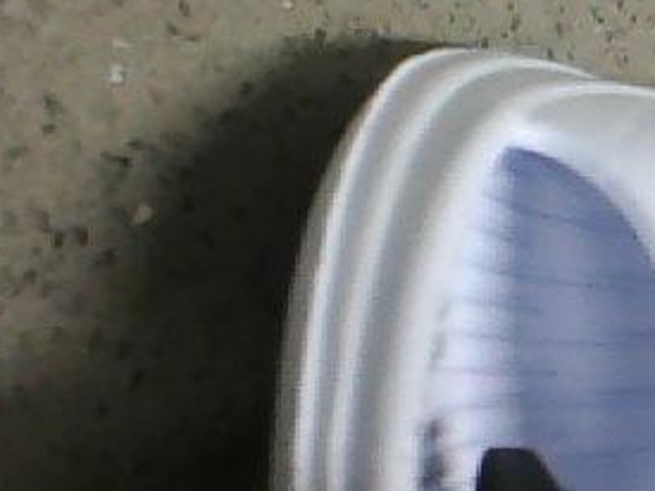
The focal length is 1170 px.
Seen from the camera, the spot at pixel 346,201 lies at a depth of 11.2 cm.
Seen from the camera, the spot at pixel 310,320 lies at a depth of 10.5 cm.
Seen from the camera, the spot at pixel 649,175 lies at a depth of 12.9 cm.
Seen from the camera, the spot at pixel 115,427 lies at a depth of 12.5 cm.
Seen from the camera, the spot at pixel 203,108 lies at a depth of 13.7 cm.
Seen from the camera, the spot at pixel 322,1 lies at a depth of 15.2 cm.
